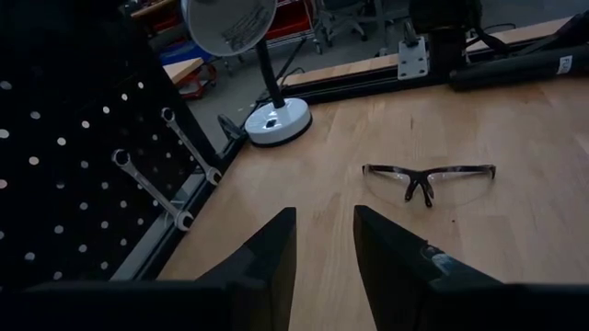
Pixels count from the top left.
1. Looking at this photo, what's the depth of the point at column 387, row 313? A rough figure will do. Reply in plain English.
The distance between the lens and the point at column 387, row 313 is 8cm.
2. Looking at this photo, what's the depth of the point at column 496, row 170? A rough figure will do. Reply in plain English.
The distance between the lens and the point at column 496, row 170 is 34cm.
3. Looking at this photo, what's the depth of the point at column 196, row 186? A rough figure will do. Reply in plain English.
The distance between the lens and the point at column 196, row 186 is 46cm.
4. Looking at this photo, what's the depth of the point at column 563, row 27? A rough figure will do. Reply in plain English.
The distance between the lens and the point at column 563, row 27 is 44cm.
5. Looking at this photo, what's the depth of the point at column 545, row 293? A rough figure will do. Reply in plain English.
The distance between the lens and the point at column 545, row 293 is 3cm.
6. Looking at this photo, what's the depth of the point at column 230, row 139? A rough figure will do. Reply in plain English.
The distance between the lens and the point at column 230, row 139 is 56cm.
